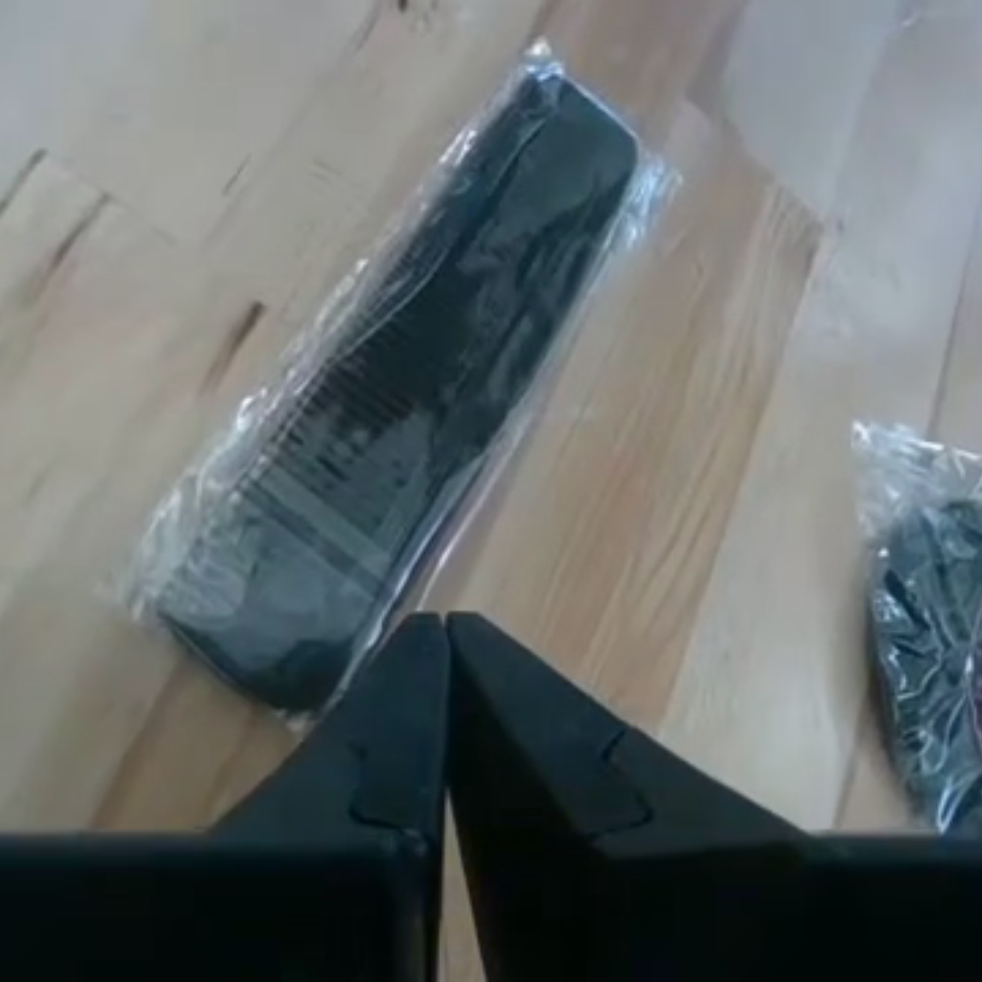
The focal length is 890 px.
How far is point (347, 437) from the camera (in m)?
0.135
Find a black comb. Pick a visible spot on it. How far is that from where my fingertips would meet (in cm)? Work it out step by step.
Where the fingertips would meet: at (456, 653), depth ≈ 11.0 cm
Black comb: at (309, 549), depth ≈ 12.9 cm
Ahead = object depth - fingertip depth = 12.9 - 11.0 = 1.9 cm
Right of the fingertips ≈ -2.0 cm
Down from the fingertips ≈ -1.2 cm
Straight-line distance = √(ahead² + right² + down²) = √(1.9² + (-2.0)² + (-1.2)²) = 3.0 cm
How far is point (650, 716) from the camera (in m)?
0.149
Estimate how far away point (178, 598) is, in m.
0.120
